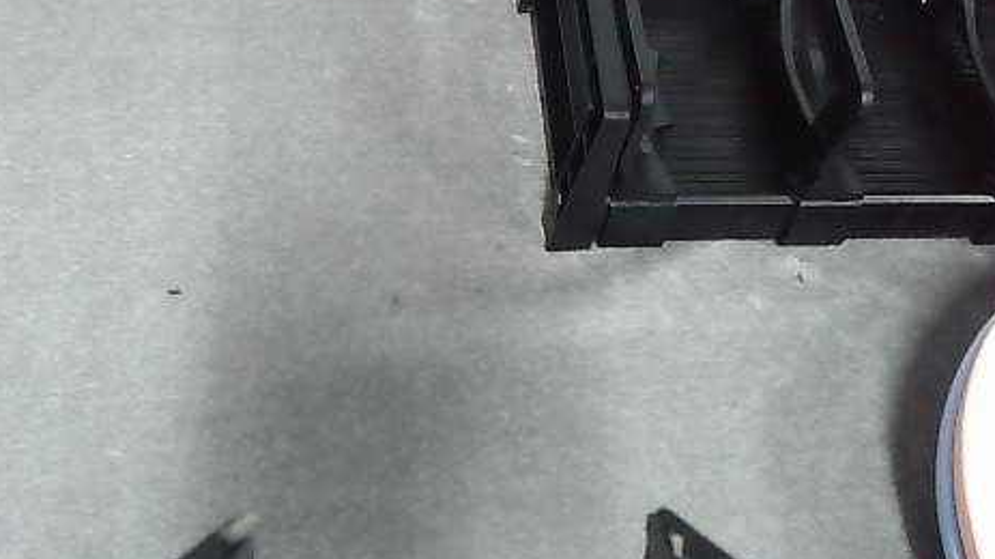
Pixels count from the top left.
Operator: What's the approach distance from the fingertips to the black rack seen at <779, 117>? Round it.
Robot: The black rack seen at <779, 117> is 10 inches ahead.
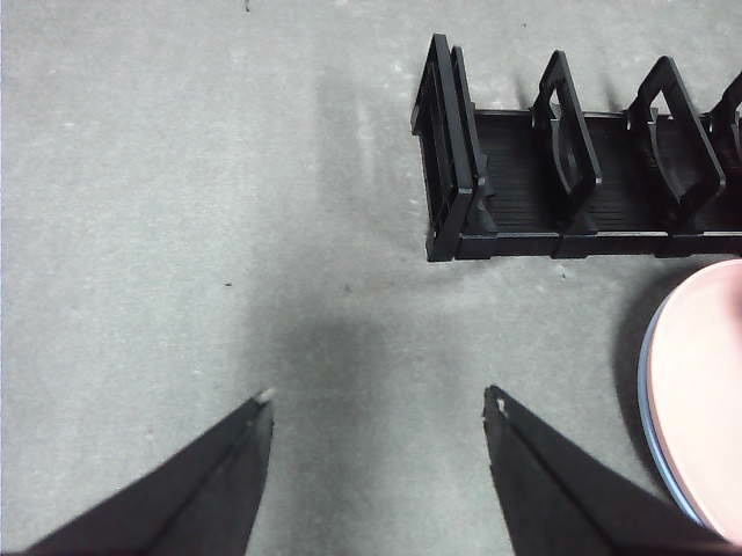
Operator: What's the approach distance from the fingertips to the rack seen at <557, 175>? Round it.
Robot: The rack seen at <557, 175> is 10 inches ahead.
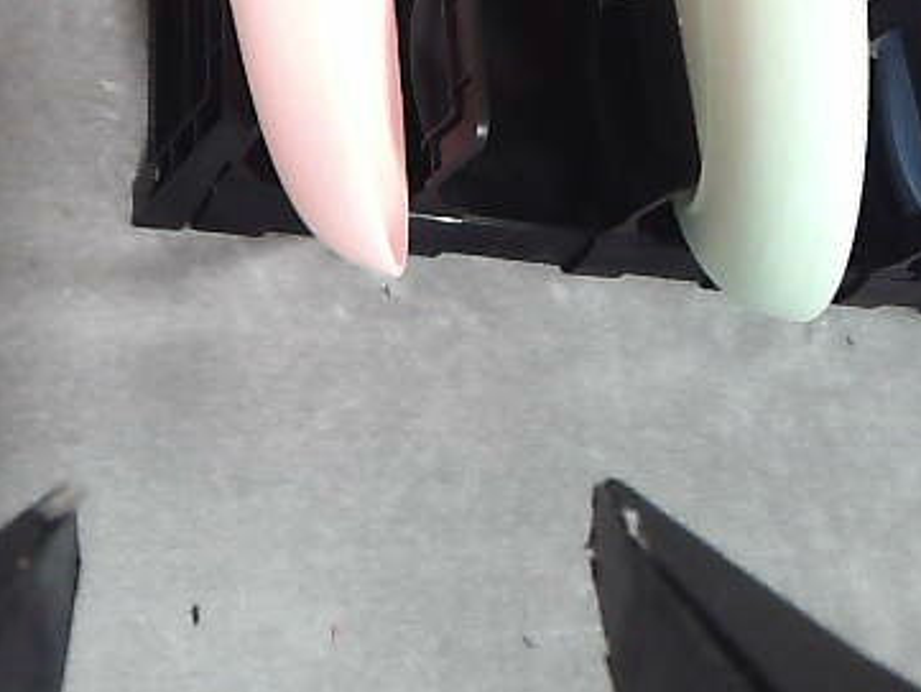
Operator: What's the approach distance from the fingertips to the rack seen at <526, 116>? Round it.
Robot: The rack seen at <526, 116> is 13 inches ahead.
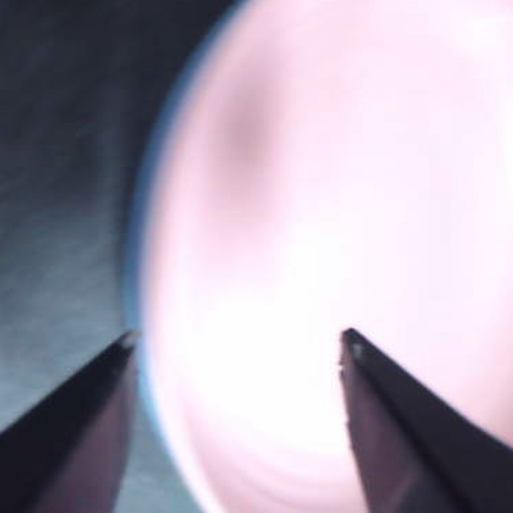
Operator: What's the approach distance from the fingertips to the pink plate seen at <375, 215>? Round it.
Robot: The pink plate seen at <375, 215> is 4 inches ahead.
